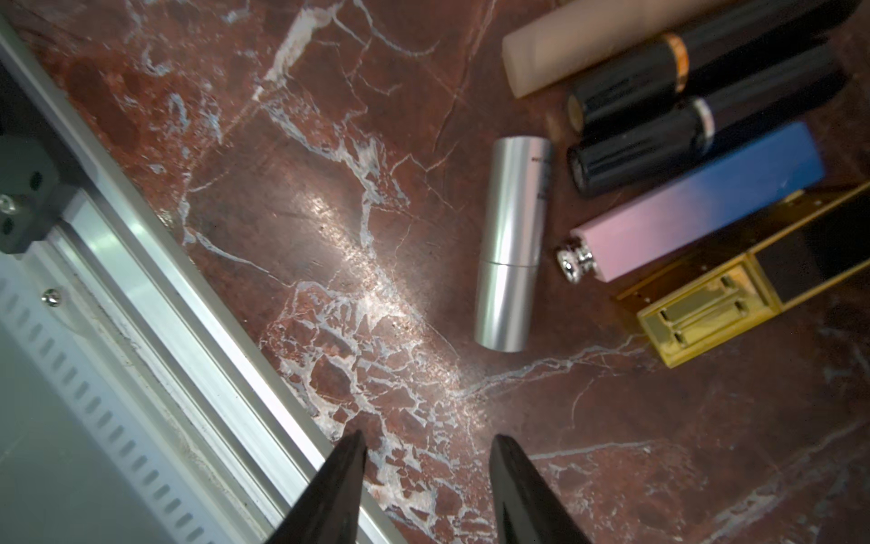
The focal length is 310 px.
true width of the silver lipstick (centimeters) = 2.2
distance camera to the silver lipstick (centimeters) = 11.4
